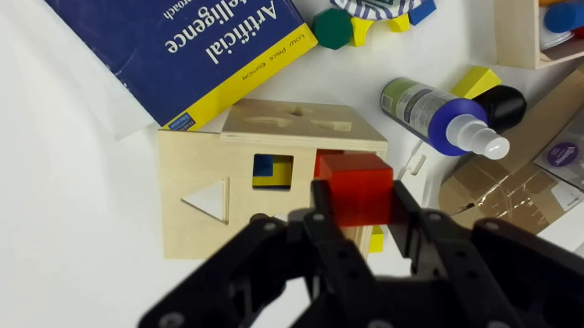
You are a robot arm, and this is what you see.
Measured across, the red cube comes to 30 mm.
The estimated depth of the red cube from the camera is 157 mm.
